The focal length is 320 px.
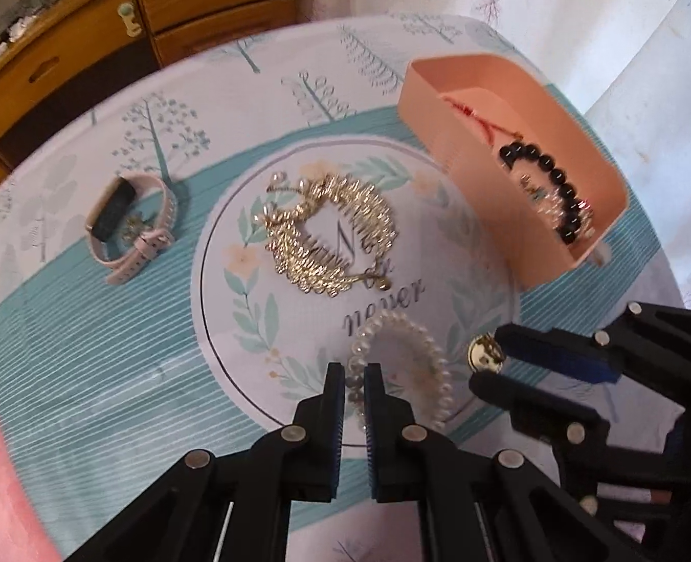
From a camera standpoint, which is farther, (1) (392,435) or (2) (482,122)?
(2) (482,122)

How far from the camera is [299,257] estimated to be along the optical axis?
17.7 cm

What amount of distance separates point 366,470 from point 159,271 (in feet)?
0.56

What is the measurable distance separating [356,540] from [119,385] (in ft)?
0.56

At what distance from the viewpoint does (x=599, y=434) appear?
7.6 centimetres

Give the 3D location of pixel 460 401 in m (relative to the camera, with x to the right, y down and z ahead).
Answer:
(0.067, 0.070, 0.164)

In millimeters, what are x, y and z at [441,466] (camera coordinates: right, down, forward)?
(24, 46, 65)

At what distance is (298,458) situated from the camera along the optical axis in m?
0.07

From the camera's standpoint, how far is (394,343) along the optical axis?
166mm

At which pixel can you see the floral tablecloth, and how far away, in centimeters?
(108, 354), 15.1 centimeters

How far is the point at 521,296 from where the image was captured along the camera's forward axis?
7.41 inches

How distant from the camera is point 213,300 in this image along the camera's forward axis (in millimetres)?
168

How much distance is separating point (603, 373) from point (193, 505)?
0.487 feet

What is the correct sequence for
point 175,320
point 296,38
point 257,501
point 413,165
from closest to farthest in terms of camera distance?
point 257,501 → point 175,320 → point 413,165 → point 296,38

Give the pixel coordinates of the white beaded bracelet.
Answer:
[405,359]

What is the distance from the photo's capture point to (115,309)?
6.26 inches

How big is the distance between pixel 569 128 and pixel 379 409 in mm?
280

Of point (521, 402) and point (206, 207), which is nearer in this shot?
point (521, 402)

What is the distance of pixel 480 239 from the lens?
19.6 cm
